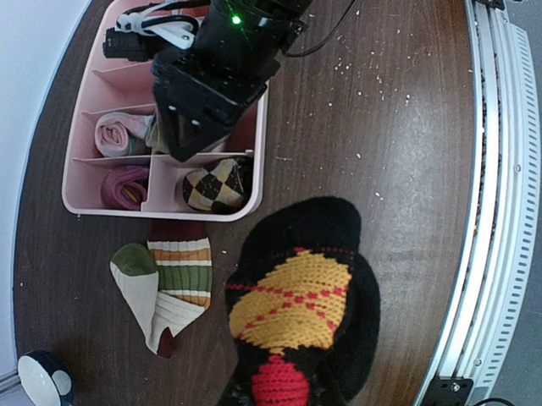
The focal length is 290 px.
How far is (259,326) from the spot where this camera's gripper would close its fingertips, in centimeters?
2.9

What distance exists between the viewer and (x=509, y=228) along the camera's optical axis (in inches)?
11.77

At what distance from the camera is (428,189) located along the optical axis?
315 millimetres

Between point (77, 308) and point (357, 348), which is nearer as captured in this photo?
point (357, 348)

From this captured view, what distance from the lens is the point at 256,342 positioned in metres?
0.07

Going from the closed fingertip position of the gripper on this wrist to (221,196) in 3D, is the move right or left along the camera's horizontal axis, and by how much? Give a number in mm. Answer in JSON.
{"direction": "left", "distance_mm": 58}

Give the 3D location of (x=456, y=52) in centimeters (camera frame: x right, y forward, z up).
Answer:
(26.1, 31.9, 23.5)

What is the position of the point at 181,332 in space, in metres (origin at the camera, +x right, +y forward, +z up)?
(-0.125, 0.332, -0.157)

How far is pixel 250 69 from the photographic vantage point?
164 millimetres

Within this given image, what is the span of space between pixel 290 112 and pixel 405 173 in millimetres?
158

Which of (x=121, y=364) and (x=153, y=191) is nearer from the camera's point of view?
(x=153, y=191)

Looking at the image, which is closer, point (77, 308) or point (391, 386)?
point (391, 386)

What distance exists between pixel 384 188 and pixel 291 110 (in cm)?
14.6

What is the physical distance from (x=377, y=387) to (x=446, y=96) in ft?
1.30

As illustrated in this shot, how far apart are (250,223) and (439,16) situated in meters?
0.43

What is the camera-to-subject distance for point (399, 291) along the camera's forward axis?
31.2 cm

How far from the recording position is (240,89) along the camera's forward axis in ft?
0.54

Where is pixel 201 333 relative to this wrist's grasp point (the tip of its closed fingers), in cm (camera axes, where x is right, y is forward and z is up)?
(-9.8, 23.7, -10.1)

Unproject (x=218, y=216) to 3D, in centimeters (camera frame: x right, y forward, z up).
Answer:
(-5.2, 24.5, -0.5)

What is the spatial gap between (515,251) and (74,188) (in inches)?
22.45

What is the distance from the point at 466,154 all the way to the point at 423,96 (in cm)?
9.5

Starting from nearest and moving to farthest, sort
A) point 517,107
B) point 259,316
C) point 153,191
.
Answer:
point 259,316 < point 153,191 < point 517,107

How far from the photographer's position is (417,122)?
32.0 centimetres

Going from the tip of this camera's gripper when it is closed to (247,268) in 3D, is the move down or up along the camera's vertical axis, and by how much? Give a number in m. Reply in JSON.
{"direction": "up", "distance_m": 0.035}

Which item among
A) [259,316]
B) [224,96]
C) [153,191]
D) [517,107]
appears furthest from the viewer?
[517,107]

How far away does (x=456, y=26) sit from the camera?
32.1 centimetres

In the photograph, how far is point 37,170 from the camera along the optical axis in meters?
0.37
